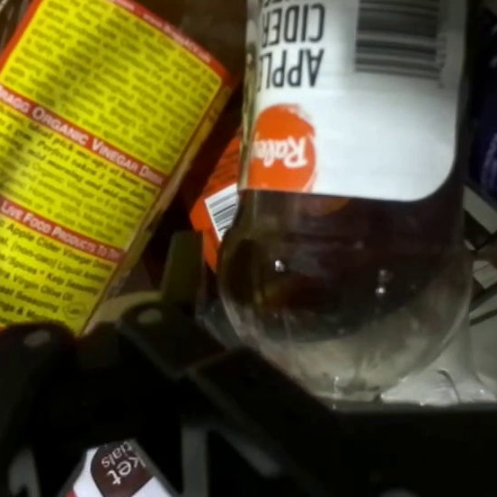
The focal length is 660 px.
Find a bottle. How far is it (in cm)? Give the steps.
Pixel: (344, 264)
Edge pixels: (247, 115), (463, 129)
Apparent size = √((463 - 247)² + (129 - 115)²) = 216 px
Real size ≈ 4.8 cm
Depth = focal length · real size / apparent size = 660 · 4.8 / 216 = 14.7 cm
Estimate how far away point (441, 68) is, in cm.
14.3
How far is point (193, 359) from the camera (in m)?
0.100
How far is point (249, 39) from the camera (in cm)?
16.5
